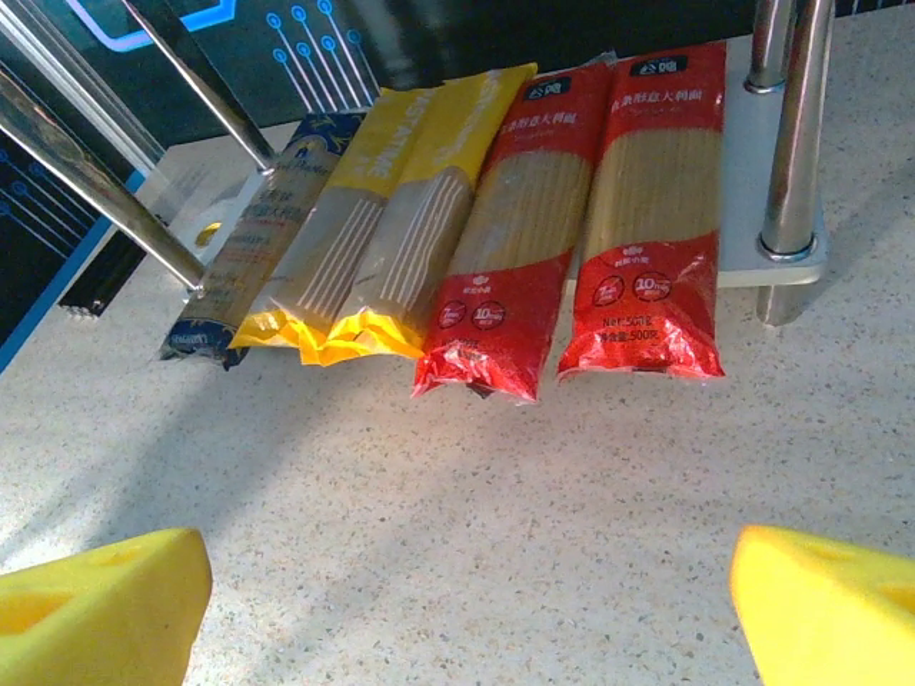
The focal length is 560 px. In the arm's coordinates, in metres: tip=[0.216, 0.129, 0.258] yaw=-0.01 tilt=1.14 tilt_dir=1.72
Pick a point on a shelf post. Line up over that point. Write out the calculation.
Shelf post: pixel (787, 239)
Going straight down, the gripper lands: below the image
Error right in the image: about 0.132 m
Error up in the image: about 0.205 m
Image right, in the arm's axes = (cos(yaw), sin(yaw)) = (cos(-0.01), sin(-0.01)) = (1.000, -0.010)
Image up, in the arm's axes = (-sin(yaw), cos(yaw)) = (0.010, 1.000)
Move = error right * image right + error up * image up = 0.132 * (1.000, -0.010) + 0.205 * (0.010, 1.000) = (0.134, 0.204) m
Goal = tip + move = (0.216, 0.129) + (0.134, 0.204) = (0.350, 0.333) m
Length of the move = sqrt(0.134^2 + 0.204^2) = 0.244 m
Already lined up (within 0.02 m)? 0.244 >= 0.02, so no
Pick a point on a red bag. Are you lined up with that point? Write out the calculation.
Red bag: pixel (649, 265)
Going straight down, the gripper lands: below the image
Error right in the image: about 0.056 m
Error up in the image: about 0.188 m
Image right, in the arm's axes = (cos(yaw), sin(yaw)) = (cos(-0.01), sin(-0.01)) = (1.000, -0.010)
Image up, in the arm's axes = (-sin(yaw), cos(yaw)) = (0.010, 1.000)
Move = error right * image right + error up * image up = 0.056 * (1.000, -0.010) + 0.188 * (0.010, 1.000) = (0.058, 0.187) m
Goal = tip + move = (0.216, 0.129) + (0.058, 0.187) = (0.274, 0.316) m
Length of the move = sqrt(0.058^2 + 0.187^2) = 0.196 m
Lined up (within 0.02 m)? 0.196 >= 0.02, so no
